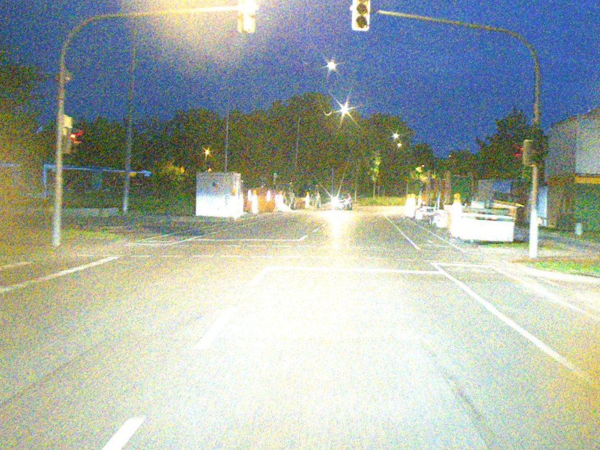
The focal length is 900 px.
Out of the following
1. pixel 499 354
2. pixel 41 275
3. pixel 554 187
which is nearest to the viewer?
pixel 499 354

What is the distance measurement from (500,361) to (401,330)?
1934mm

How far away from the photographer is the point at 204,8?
929 inches

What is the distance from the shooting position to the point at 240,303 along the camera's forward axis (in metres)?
12.0

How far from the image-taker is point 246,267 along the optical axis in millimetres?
17287

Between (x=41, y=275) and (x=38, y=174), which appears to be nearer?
(x=41, y=275)

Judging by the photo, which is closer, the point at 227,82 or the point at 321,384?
the point at 321,384

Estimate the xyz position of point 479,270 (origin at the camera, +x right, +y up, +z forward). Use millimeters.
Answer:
(3546, -871, 17688)

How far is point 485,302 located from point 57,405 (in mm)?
7361

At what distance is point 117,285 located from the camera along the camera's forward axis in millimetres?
14146

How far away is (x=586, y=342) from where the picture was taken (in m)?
9.32

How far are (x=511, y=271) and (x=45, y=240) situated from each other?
42.2ft

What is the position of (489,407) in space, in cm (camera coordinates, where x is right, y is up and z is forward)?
(134, -123, 638)

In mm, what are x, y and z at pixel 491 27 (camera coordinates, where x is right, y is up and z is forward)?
(5108, 5040, 23636)

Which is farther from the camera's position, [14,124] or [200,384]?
[14,124]

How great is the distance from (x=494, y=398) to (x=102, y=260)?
1357 cm

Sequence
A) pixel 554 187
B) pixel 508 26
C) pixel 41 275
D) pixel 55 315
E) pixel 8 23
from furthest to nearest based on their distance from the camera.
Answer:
pixel 554 187
pixel 8 23
pixel 508 26
pixel 41 275
pixel 55 315

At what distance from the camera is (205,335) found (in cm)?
948

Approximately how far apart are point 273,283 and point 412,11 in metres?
11.5

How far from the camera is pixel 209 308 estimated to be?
11.5 meters

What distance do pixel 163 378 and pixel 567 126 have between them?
136 feet

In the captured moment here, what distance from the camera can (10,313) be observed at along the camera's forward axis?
36.2 feet

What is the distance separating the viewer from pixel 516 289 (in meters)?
14.2
